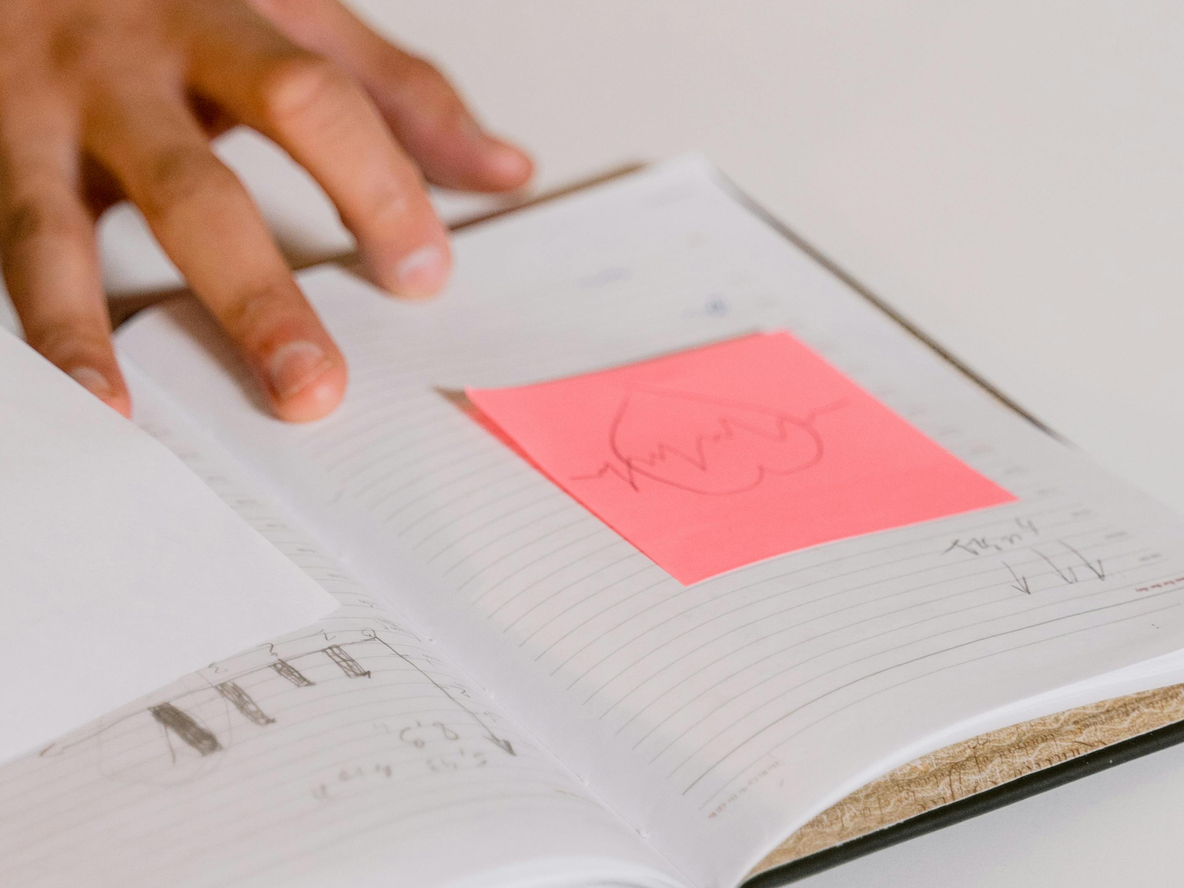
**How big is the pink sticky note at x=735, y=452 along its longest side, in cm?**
8.6 cm

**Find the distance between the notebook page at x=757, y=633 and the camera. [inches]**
17.8 in

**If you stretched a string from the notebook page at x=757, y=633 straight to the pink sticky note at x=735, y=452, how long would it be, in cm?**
5.2 cm

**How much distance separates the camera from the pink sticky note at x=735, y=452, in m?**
0.496 m

